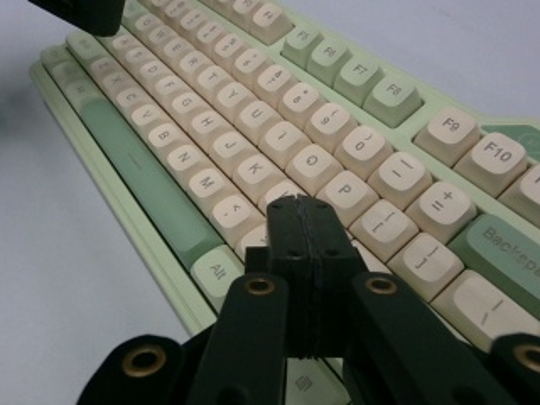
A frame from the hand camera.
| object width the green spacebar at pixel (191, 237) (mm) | 17 |
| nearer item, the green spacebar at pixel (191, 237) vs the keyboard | green spacebar |
